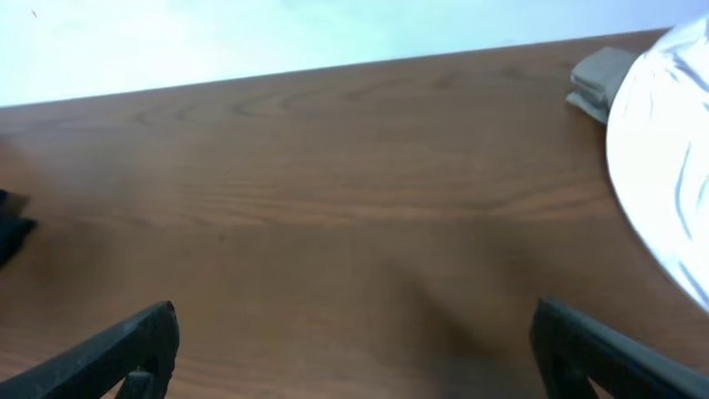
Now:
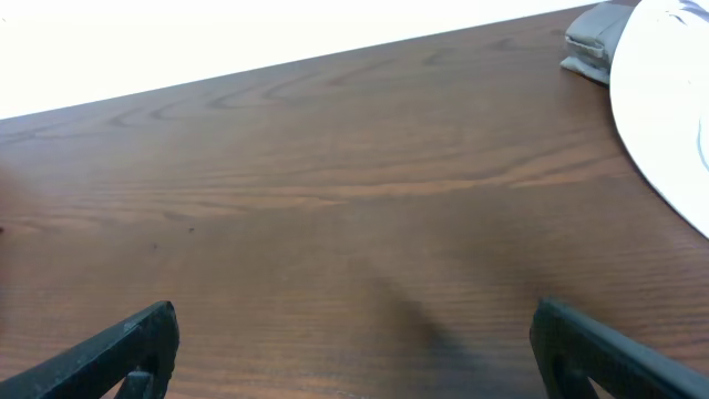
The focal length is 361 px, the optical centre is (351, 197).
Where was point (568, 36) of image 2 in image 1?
[574, 75]
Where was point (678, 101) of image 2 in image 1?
[664, 153]
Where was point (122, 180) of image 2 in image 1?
[149, 181]
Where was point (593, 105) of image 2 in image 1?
[591, 144]
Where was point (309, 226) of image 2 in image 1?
[328, 243]
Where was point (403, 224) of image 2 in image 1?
[414, 248]
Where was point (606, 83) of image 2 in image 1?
[604, 124]
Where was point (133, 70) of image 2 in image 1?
[154, 67]
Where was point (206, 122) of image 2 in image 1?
[227, 128]
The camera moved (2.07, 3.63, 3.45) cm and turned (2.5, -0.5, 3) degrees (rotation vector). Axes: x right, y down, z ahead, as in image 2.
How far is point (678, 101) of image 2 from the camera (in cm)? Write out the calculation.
Match in image 1: (664, 153)
Lens distortion: small
Corrected for the turn = (664, 153) rotated by (-2.5, 0.5, -3) degrees = (666, 152)
Parallax in y = 152 - 101 = 51 px
Pixels from centre = 152 - 197 = -45 px
Depth = (focal length * move down - pixels from centre * move ahead) / parallax = (361 * 3.63 - (-45) * 3.45) / 51 = (1310.43 - (-155.25)) / 51 = 1465.68 / 51 = 28.7 cm
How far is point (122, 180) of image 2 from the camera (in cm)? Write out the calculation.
Match in image 1: (149, 181)
Lens distortion: small
Corrected for the turn = (149, 181) rotated by (-2.5, 0.5, -3) degrees = (153, 207)
Parallax in x = 153 - 122 = 31 px
Pixels from centre = 153 - 351 = -198 px
Depth = (focal length * move right - pixels from centre * move ahead) / parallax = (361 * 2.07 - (-198) * 3.45) / 31 = (747.27 - (-683.1)) / 31 = 1430.37 / 31 = 46.1 cm
